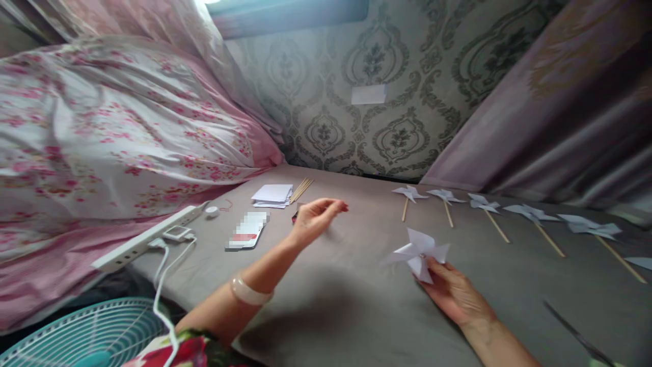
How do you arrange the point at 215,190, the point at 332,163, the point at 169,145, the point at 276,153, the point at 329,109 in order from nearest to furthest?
the point at 169,145 < the point at 215,190 < the point at 329,109 < the point at 276,153 < the point at 332,163

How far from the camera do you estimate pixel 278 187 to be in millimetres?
627

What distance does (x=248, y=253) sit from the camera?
0.39 meters

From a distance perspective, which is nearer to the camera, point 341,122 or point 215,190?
point 215,190

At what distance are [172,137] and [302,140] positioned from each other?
1.764 feet

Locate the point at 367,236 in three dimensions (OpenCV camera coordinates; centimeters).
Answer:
(12.4, 16.9, 42.7)

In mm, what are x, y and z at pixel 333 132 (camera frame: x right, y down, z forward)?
(61, -350, 783)

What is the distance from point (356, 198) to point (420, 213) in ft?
0.68

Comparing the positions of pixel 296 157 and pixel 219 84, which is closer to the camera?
pixel 219 84

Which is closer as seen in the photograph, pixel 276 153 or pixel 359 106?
pixel 359 106

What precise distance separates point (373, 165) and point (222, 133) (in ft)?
2.22

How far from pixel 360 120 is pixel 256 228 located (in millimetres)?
679

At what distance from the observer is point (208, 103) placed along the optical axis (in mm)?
607

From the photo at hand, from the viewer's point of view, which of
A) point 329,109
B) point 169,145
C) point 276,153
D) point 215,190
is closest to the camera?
point 169,145

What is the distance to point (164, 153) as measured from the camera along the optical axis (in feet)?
1.61

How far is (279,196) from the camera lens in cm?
57.1

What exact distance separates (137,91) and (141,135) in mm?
216

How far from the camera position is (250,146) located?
26.23 inches

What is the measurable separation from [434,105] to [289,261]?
2.528 feet

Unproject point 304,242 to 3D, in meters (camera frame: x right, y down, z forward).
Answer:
(-0.025, 0.115, 0.258)

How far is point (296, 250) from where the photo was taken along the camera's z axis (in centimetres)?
26.2

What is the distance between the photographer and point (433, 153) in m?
0.69

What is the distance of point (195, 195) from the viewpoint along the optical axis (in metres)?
0.60
